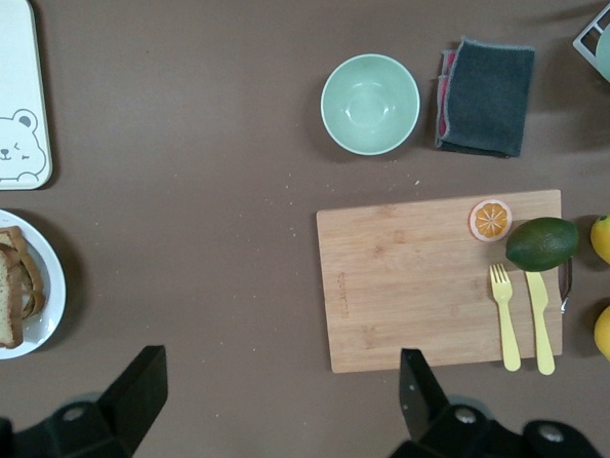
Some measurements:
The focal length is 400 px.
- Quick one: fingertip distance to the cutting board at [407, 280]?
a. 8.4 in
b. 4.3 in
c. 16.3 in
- c.
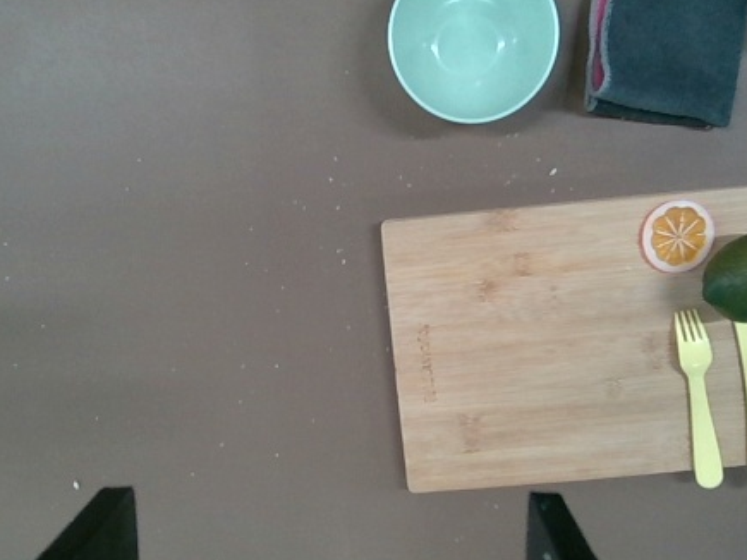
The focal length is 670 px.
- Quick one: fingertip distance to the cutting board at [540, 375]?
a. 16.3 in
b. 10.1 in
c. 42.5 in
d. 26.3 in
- a.
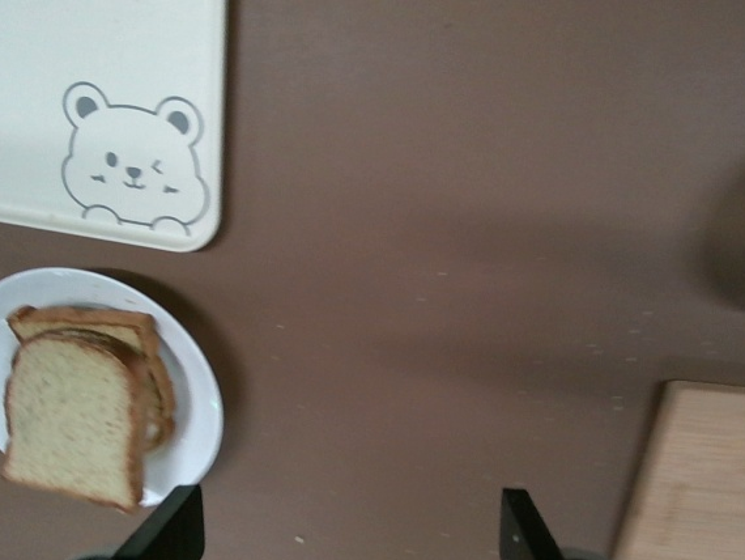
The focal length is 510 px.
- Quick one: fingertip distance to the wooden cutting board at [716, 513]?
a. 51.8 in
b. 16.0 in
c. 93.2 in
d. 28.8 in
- b.
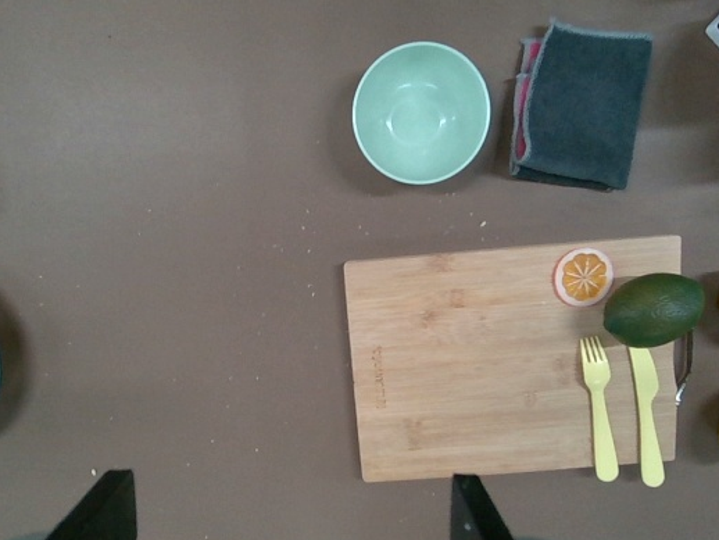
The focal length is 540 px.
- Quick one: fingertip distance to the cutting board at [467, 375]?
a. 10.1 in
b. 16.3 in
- b.
